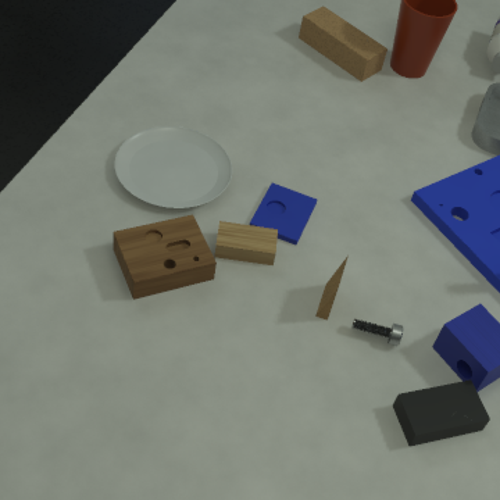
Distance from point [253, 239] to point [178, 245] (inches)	3.3
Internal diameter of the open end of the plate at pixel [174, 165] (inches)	5.3
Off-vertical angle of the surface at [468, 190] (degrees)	90
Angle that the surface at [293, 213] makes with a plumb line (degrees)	89
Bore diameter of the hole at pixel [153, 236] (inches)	0.7
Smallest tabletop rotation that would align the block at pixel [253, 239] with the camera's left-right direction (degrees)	5
